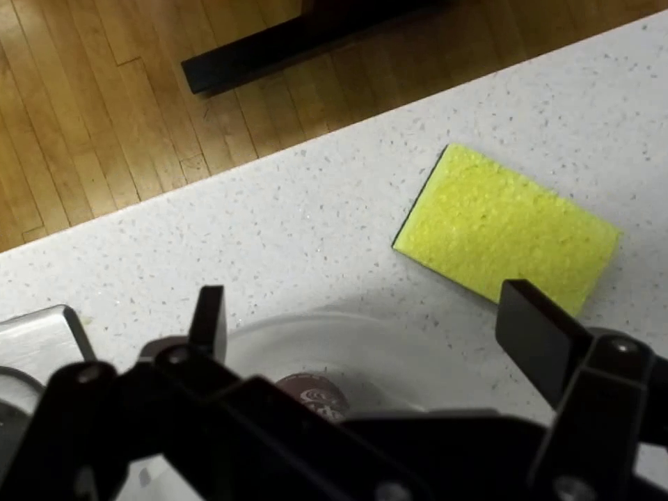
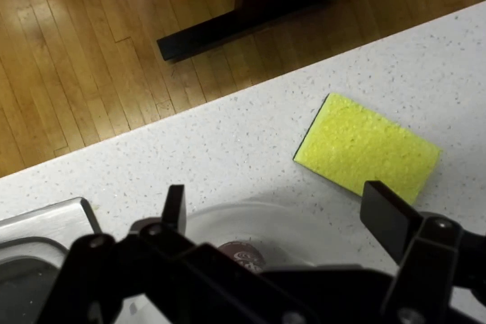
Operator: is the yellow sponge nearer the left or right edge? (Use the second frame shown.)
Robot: right
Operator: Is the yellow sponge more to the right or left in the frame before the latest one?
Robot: right
